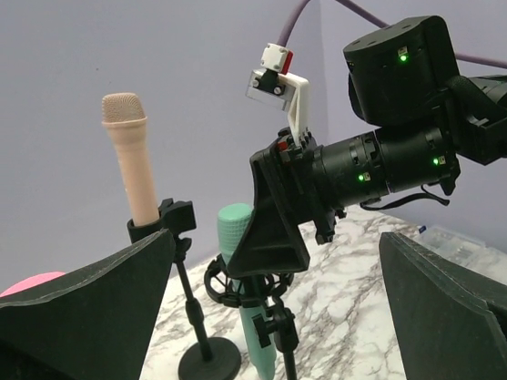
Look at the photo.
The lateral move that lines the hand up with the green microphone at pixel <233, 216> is 5.0cm to the left.
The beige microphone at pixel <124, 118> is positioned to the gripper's left.
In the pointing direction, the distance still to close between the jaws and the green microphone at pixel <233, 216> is 12.1cm.
